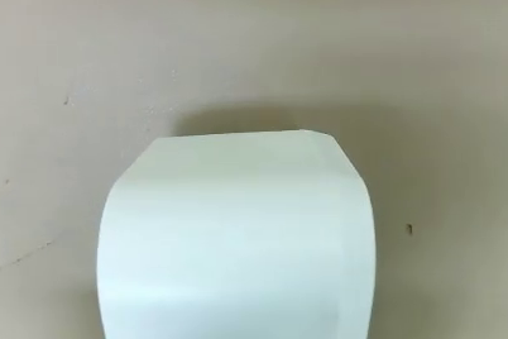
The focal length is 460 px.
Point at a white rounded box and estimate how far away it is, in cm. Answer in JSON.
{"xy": [238, 283], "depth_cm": 7.5}
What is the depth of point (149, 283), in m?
0.08
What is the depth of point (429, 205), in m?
0.14
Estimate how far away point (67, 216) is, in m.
0.14
